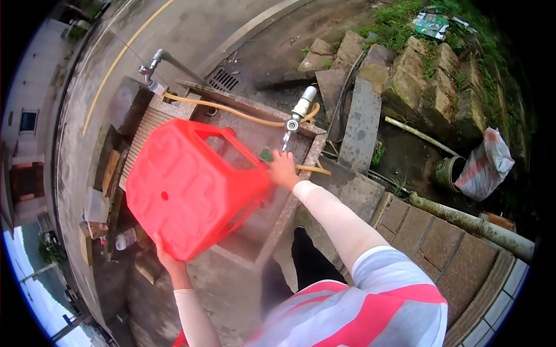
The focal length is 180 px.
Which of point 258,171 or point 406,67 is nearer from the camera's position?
point 258,171

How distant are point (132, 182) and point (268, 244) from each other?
49.9cm

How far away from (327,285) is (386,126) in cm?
147.0

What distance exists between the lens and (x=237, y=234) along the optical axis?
2.720 ft

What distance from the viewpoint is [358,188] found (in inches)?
44.34

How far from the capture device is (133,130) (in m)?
0.66

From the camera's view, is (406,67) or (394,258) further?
(406,67)

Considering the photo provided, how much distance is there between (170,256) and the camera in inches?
14.05

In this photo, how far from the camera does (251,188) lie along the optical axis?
46.0cm

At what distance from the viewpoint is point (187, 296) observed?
0.31 metres

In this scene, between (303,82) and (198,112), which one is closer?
(198,112)

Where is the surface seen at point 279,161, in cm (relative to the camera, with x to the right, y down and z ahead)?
(2.7, -3.8, 55.5)

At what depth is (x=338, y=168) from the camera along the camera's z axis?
1.14m

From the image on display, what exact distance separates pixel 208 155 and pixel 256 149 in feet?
1.52

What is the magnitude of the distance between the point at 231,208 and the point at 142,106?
28.26 inches

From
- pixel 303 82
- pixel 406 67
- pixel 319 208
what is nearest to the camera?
pixel 319 208

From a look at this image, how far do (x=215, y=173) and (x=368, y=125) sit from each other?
134.5cm

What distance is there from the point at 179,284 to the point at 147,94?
808 mm

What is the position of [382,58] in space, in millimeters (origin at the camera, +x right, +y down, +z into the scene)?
(1030, -1067, 1151)

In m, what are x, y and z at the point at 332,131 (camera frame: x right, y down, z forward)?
(0.536, -0.368, 1.477)

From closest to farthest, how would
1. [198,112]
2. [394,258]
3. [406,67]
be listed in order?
[394,258], [198,112], [406,67]

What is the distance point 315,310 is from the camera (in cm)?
20.9

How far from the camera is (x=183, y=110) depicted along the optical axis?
2.147 ft
